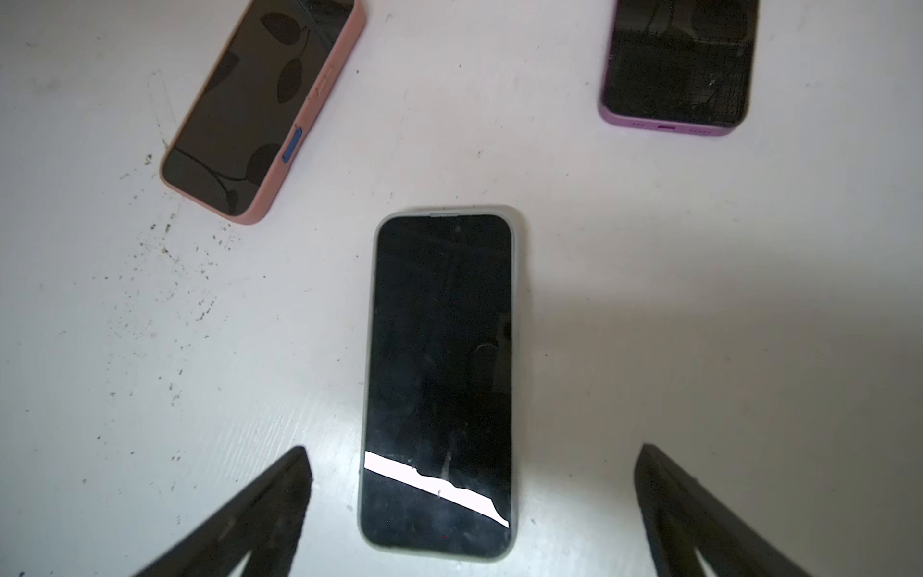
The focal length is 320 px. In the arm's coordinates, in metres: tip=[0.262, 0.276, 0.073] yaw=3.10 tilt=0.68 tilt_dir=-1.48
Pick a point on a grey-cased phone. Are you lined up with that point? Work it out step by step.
Grey-cased phone: at (440, 380)
Going straight down, the gripper lands at: (483, 425)
Offset right in the image ≈ -0.020 m
Offset up in the image ≈ 0.018 m
Image right, in the arm's axes = (cos(yaw), sin(yaw)) = (cos(3.10), sin(3.10)) = (-0.999, 0.042)
Image up, in the arm's axes = (-sin(yaw), cos(yaw)) = (-0.042, -0.999)
Move = offset right × image right + offset up × image up = -0.020 × (-0.999, 0.042) + 0.018 × (-0.042, -0.999) = (0.019, -0.019) m
New position = tip + move = (0.262, 0.276) + (0.019, -0.019) = (0.281, 0.257) m
Length of the move = √(0.019² + (-0.019)²) = 0.027 m
Lined up (within 0.02 m)? 0.027 ≥ 0.02, so no
